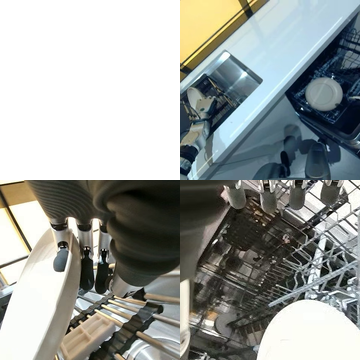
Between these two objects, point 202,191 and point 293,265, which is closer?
point 202,191

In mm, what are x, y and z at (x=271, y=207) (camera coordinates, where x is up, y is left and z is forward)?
(56, -1, 183)

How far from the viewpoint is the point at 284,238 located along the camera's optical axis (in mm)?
542

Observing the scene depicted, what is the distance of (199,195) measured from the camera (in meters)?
0.057

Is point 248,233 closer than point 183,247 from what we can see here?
No

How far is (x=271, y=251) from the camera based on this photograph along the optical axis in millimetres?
581

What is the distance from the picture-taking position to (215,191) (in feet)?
0.199

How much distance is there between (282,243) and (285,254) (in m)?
0.034

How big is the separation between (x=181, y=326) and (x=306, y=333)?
0.605ft

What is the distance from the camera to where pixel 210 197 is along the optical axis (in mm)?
59

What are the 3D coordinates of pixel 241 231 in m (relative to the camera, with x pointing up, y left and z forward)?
(0.099, 0.073, 0.532)

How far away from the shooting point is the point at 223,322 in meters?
0.498

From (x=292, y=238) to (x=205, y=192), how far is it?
49.0 cm

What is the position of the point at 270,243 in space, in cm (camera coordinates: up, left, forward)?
(7.2, 0.0, 56.0)

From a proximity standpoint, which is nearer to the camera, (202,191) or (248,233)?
(202,191)

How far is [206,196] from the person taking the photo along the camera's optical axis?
0.192 feet

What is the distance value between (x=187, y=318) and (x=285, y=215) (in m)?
0.438

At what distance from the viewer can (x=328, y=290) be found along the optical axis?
1.028ft

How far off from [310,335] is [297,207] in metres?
0.139

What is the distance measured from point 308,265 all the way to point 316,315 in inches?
9.11

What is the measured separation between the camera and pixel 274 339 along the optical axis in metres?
0.272
